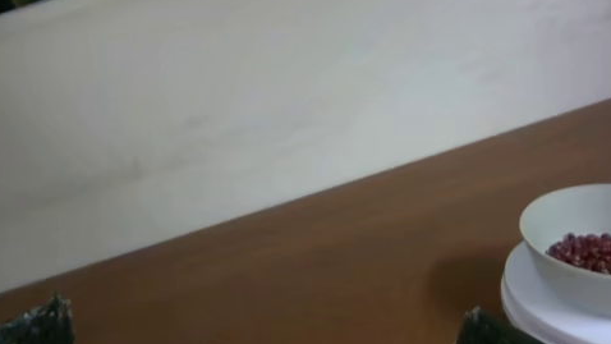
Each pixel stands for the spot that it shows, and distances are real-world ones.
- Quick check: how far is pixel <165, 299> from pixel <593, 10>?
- 74.9 cm.
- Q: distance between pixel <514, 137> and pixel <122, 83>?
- 60.4 cm.
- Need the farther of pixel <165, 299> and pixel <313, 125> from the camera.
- Pixel <313, 125>.
